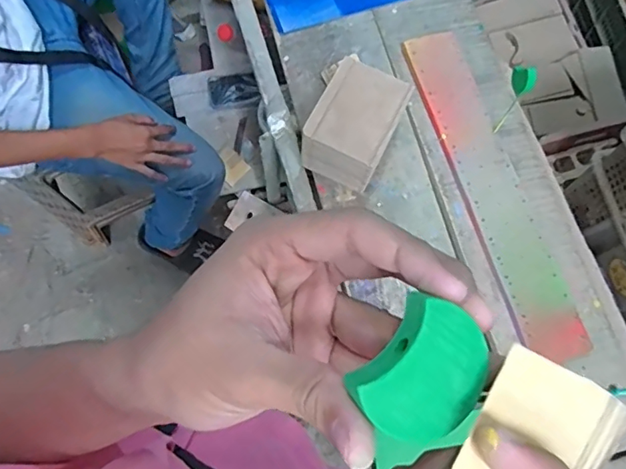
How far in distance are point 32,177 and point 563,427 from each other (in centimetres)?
112.3

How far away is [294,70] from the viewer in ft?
2.881

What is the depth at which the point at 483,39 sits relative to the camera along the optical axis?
0.915 m

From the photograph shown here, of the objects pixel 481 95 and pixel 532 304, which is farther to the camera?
pixel 481 95

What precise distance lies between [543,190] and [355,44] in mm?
393

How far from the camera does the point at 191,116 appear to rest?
123.5 centimetres

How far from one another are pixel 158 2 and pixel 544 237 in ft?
2.982

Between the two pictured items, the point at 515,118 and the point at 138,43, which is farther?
the point at 138,43

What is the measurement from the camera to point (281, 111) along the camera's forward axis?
0.875 meters

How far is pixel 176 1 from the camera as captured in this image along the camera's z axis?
5.225 ft

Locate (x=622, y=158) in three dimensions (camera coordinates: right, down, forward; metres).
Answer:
(0.561, -0.138, 0.945)

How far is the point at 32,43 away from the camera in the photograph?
866 mm

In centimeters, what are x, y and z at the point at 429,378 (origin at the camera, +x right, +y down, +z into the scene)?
(3.4, 4.2, 15.3)

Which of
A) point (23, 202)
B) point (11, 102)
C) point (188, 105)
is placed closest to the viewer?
point (11, 102)

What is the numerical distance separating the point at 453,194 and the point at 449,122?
0.117 metres

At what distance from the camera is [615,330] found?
0.769 meters

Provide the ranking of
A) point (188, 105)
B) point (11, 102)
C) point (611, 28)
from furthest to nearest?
point (611, 28), point (188, 105), point (11, 102)

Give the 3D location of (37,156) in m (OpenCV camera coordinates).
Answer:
(-0.423, -0.119, 0.800)

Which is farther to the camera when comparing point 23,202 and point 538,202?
point 23,202

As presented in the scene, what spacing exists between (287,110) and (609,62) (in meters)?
1.008

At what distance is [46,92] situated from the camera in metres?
0.869

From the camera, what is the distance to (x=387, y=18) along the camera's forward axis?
908 millimetres

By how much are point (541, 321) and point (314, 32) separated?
0.589 m
